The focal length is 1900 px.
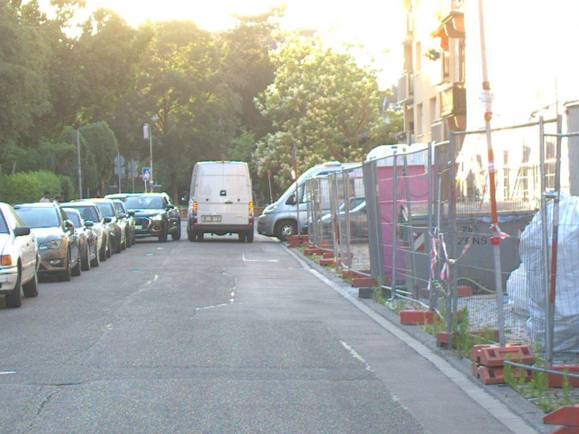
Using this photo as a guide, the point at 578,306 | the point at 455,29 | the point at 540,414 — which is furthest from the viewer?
the point at 455,29

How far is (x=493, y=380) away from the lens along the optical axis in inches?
589

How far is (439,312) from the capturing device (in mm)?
21097

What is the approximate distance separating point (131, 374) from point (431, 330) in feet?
18.3

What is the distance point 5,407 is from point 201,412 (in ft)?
4.64

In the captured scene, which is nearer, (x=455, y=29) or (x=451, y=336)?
(x=451, y=336)

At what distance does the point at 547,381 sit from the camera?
14367mm

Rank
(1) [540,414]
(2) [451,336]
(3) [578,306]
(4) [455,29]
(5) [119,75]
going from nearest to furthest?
(1) [540,414], (3) [578,306], (2) [451,336], (5) [119,75], (4) [455,29]

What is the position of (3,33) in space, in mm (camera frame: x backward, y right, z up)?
(-44712, -6761, 4321)

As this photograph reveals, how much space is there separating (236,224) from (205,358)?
43.3m

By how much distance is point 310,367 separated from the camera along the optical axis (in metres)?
16.3

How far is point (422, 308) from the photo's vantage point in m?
24.6

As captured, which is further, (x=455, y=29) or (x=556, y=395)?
(x=455, y=29)

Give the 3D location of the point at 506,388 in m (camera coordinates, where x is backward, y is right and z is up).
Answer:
(-14.48, 1.64, -1.29)

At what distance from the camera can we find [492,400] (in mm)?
13918

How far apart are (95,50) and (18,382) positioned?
5510 centimetres

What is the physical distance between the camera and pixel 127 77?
7297cm

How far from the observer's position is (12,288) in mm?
24513

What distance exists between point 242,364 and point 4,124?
33024 millimetres

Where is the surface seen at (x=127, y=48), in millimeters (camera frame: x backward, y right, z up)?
(-70390, -5986, 6225)

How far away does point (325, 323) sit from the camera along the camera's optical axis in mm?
21827

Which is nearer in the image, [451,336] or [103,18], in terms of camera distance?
[451,336]

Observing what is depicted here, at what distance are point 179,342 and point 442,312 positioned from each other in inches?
141
